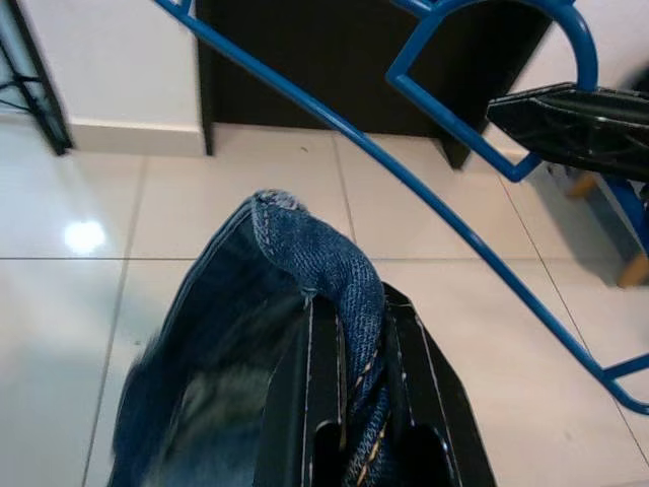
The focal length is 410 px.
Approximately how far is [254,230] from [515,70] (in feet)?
3.644

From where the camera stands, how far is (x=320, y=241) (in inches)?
4.01

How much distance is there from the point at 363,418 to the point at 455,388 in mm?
18

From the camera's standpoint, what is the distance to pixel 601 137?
0.482ft

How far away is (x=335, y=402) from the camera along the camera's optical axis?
70mm

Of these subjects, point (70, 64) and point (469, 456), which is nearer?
point (469, 456)

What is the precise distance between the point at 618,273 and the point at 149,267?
4.123 feet

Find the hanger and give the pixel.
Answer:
[426,193]

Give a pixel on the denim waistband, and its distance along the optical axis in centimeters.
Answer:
(325, 274), 9.4 centimeters

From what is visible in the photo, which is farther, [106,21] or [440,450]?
[106,21]

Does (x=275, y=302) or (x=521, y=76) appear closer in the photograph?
(x=275, y=302)

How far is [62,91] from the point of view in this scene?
3.061 ft

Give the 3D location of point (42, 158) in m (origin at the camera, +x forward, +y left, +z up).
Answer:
(1.003, 0.699, 0.204)

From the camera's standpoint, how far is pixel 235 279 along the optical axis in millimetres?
142

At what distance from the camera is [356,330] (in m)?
0.085

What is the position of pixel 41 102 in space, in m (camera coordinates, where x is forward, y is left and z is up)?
(0.949, 0.664, 0.322)

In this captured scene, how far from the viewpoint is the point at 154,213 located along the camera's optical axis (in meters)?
0.967

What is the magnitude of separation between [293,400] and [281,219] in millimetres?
52

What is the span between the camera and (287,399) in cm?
7.2
